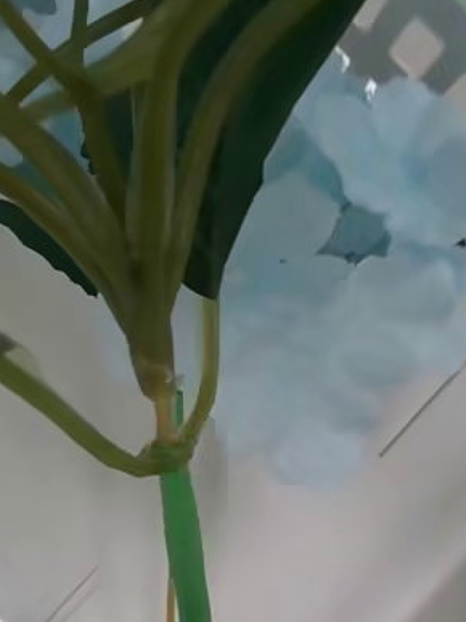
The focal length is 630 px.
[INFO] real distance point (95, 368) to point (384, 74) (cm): 15
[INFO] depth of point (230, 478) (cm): 24
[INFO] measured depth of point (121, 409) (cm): 24
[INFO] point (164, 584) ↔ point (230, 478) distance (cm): 5
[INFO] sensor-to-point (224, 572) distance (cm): 23
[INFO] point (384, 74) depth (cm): 24
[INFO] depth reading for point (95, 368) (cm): 24
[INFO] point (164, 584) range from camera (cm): 23
